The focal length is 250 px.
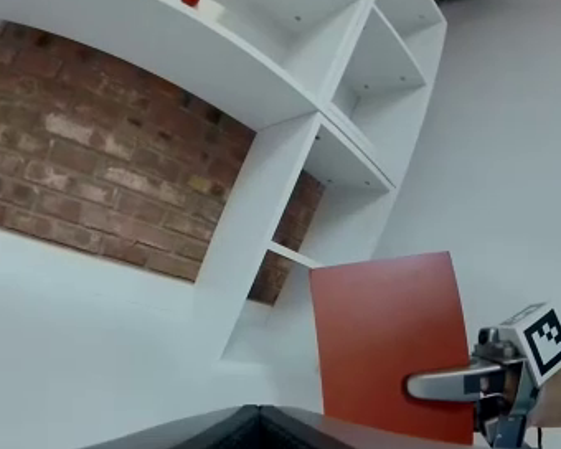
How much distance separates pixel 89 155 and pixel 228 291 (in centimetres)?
45.3

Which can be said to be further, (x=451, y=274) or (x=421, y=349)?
(x=451, y=274)

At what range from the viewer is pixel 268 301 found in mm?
803

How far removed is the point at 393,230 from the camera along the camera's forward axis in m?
0.91

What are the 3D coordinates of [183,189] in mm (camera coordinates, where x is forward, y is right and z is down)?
(629, -246, -99)

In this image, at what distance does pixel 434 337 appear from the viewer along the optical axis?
0.23m

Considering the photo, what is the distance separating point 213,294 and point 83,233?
363mm

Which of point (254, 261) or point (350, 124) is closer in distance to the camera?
point (254, 261)

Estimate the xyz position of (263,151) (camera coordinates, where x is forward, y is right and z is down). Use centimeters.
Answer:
(54.3, -3.5, -15.8)

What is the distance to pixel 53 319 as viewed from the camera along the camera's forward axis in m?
0.34

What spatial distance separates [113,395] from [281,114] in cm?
60.2

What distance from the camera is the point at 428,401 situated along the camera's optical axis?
196mm

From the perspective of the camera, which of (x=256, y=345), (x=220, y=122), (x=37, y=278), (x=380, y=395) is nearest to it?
(x=380, y=395)

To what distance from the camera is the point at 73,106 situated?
45.9 cm

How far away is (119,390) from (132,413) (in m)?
0.05

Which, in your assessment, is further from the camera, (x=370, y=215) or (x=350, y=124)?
(x=370, y=215)

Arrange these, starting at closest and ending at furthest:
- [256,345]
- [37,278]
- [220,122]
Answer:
[37,278] → [256,345] → [220,122]

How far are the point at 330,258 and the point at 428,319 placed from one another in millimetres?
407

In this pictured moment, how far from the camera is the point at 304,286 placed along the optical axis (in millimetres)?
684

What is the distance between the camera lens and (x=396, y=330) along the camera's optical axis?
0.24 metres

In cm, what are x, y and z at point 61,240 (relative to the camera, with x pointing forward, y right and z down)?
(47.3, -51.5, 0.8)

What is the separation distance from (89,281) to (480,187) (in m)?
1.13

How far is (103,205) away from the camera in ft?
1.72
